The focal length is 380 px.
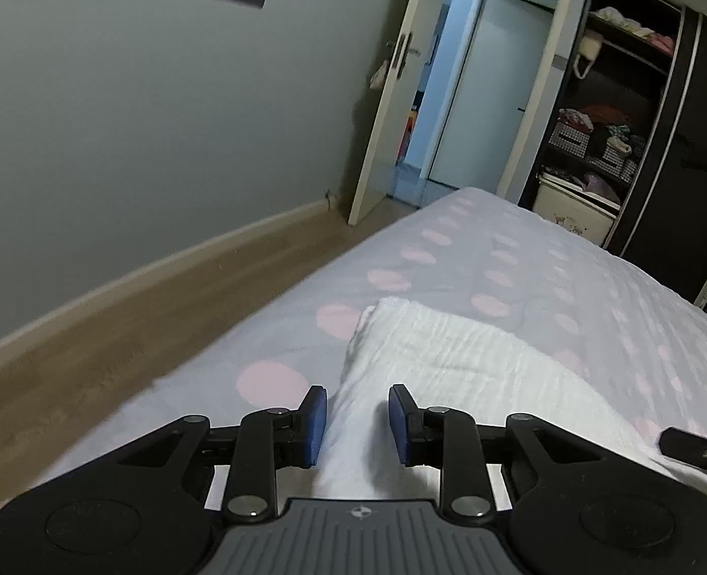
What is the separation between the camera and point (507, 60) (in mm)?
2817

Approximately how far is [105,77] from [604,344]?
131.3cm

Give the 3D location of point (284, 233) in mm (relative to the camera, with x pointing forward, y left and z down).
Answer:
(1773, 325, -258)

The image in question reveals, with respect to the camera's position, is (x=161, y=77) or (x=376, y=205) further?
(x=376, y=205)

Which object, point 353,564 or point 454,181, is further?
point 454,181

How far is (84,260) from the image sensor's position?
0.92 metres

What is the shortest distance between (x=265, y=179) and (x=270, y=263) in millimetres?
362

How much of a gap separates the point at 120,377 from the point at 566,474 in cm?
104.5

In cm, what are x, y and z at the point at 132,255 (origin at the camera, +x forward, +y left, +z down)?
(108.2, 71.5, -11.1)

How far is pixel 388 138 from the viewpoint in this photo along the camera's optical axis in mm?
1996

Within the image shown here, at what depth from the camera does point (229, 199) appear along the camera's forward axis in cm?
139.4

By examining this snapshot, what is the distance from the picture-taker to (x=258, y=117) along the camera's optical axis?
1.31 meters

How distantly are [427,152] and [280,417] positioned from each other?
3735mm

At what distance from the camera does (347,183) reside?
2.19 metres

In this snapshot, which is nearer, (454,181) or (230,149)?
(230,149)

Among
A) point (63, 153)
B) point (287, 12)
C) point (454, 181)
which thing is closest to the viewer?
point (63, 153)

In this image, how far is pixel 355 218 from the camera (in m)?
2.04

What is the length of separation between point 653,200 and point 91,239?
2.82 m

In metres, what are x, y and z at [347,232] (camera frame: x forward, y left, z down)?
(1.969, 0.031, -0.286)

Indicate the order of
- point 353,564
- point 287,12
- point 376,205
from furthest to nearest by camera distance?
point 376,205, point 287,12, point 353,564

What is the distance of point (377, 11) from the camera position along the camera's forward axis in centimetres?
155.6

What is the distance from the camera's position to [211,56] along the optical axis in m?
0.98

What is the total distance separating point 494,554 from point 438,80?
383.8cm
